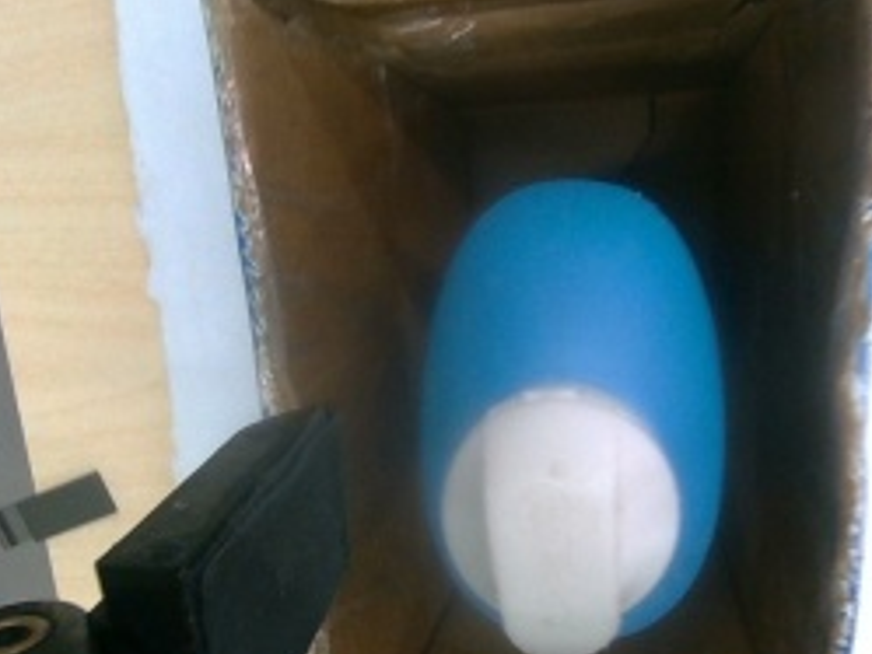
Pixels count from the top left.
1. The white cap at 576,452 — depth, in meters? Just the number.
0.098
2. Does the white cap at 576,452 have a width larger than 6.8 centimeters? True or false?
false
